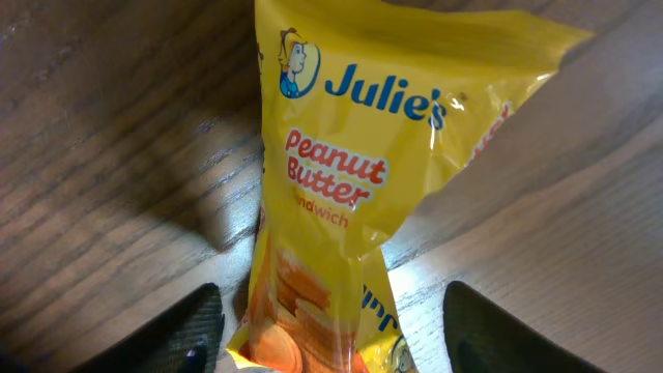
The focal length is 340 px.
Distance of the crinkled yellow snack packet located at 397,82 from the lens?
I'd estimate 5.9 centimetres.
Teleop question: on the wrist feed, do I drive up or down to aim at the crinkled yellow snack packet located at 397,82?
It has to go up to point at the crinkled yellow snack packet located at 397,82.
Where does the crinkled yellow snack packet located at 397,82 sit laterally compared with the fingertips?
Just about 1.2 centimetres to the right.
